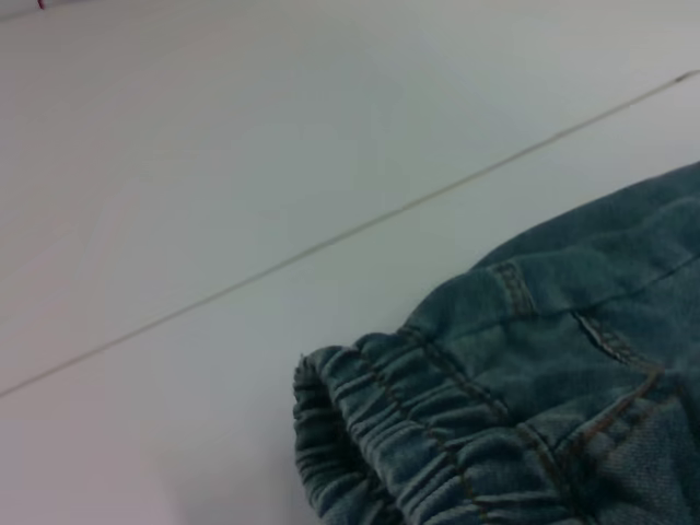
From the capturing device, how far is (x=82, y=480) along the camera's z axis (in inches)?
10.99

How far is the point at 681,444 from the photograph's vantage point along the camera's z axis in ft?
0.813

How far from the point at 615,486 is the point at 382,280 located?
0.496 ft

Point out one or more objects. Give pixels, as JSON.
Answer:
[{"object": "shorts", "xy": [438, 439]}]

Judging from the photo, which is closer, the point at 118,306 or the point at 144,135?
the point at 118,306

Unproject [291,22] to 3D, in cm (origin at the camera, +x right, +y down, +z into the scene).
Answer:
(-5.0, -23.8, 65.4)

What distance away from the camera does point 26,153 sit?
0.512 metres

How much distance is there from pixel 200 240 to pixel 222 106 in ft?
0.578

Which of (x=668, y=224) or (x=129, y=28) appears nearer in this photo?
(x=668, y=224)

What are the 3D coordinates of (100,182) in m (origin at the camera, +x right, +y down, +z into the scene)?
(-0.168, -0.058, 0.464)

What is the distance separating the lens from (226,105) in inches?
20.96

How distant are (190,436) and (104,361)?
0.232 ft

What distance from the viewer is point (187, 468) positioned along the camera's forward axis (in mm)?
277

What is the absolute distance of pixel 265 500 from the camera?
263mm

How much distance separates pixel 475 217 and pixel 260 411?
168mm

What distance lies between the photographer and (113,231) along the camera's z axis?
1.362 feet

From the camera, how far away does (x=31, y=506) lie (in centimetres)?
27.2

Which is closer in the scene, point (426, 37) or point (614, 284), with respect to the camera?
point (614, 284)
